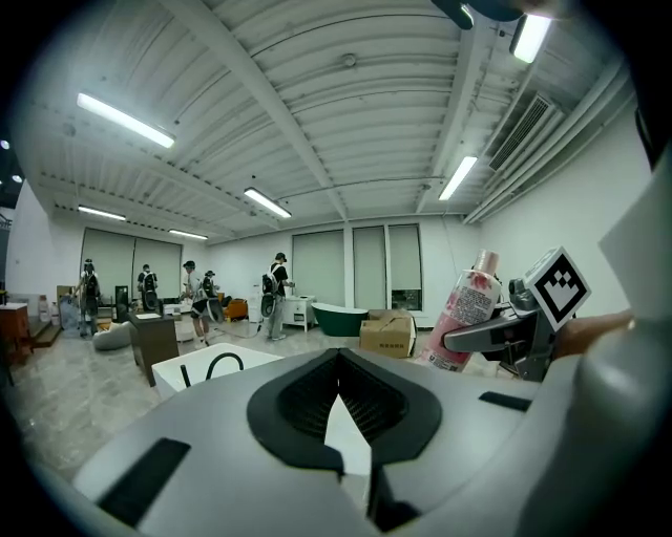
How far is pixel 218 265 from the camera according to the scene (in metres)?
5.079

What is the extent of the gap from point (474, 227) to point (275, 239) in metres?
5.408

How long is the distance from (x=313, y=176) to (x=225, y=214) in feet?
8.746

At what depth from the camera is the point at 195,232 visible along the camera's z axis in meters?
4.016

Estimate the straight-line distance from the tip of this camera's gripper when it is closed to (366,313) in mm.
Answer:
3345

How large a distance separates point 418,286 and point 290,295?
11.065 feet

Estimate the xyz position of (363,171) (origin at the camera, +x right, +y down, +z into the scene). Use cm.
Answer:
(45.3, -160.7, 234.7)

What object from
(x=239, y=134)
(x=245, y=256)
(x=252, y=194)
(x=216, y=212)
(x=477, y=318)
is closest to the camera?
(x=477, y=318)

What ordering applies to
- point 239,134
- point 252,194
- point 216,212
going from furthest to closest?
1. point 216,212
2. point 252,194
3. point 239,134

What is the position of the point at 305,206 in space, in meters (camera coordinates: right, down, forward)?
(-0.714, -1.455, 3.473)

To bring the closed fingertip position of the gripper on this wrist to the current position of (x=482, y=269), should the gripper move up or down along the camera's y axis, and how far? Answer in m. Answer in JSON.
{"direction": "up", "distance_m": 0.054}

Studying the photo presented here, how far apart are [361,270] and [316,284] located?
4.108 feet

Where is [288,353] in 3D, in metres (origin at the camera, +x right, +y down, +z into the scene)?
(-0.792, 1.407, 2.393)

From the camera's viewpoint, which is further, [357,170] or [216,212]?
[216,212]

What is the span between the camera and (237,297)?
474.0 centimetres

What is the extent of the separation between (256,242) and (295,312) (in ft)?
8.619

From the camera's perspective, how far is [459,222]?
10.759 feet

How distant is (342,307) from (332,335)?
2.279 feet

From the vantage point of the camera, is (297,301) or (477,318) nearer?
(477,318)

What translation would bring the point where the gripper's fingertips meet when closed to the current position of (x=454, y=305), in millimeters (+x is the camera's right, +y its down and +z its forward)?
(147, -5, 69)

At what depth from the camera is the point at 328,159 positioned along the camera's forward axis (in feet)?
6.764

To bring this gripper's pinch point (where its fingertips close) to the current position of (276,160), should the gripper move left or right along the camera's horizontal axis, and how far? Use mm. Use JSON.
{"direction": "left", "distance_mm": 875}

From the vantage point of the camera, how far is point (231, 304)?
13.537ft

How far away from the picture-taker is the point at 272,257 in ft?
14.769

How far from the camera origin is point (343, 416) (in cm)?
89.2

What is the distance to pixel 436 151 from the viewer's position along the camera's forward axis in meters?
1.642

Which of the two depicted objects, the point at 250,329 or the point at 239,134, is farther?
the point at 250,329
